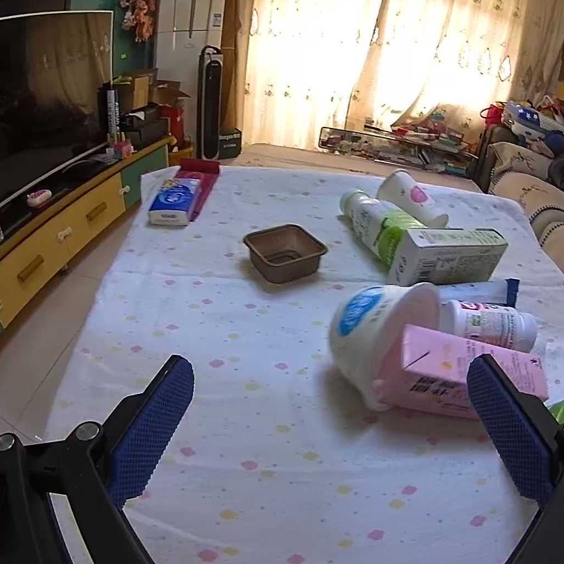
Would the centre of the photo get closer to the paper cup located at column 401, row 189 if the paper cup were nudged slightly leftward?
yes
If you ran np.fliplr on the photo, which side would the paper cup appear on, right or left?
left
